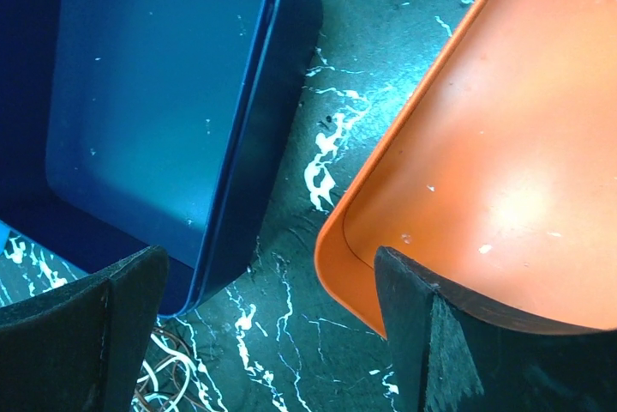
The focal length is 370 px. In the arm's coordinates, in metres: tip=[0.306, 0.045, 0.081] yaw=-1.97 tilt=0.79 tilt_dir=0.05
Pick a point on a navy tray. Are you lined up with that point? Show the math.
Navy tray: at (131, 96)
Spot straight below the gripper: (321, 221)
Offset right in the image ≈ -0.129 m
Offset up in the image ≈ 0.075 m
Image right, in the arm's axes = (cos(yaw), sin(yaw)) = (cos(-1.97), sin(-1.97)) = (-0.389, -0.921)
Image up, in the arm's axes = (-sin(yaw), cos(yaw)) = (0.921, -0.389)
Move = offset right * image right + offset up * image up = -0.129 * (-0.389, -0.921) + 0.075 * (0.921, -0.389) = (0.119, 0.090) m
Goal = tip + move = (0.306, 0.045) + (0.119, 0.090) = (0.425, 0.135) m
Length of the move = sqrt(0.119^2 + 0.090^2) = 0.149 m
Lined up (within 0.02 m)? 0.149 >= 0.02, so no
